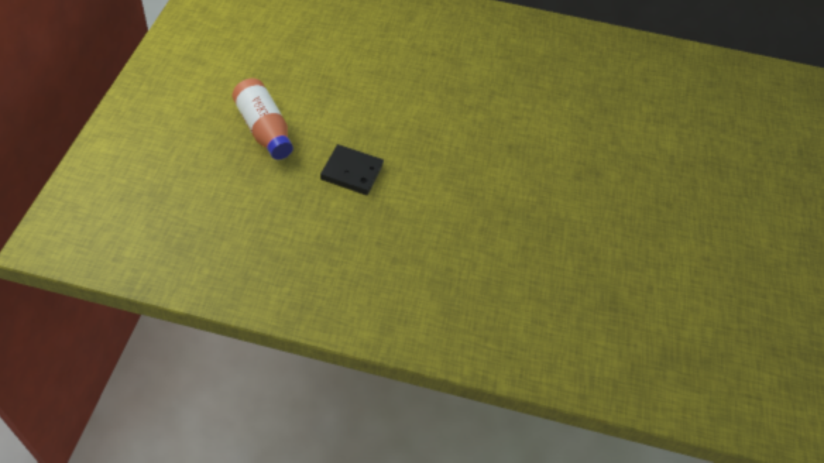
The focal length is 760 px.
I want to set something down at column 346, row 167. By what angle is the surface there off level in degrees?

0 degrees

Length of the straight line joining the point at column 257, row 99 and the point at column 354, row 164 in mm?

153 mm

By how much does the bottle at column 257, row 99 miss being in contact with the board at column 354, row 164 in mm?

46 mm

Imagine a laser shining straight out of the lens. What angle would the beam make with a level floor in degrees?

54 degrees

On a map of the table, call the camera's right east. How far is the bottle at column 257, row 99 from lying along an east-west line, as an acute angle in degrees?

61 degrees

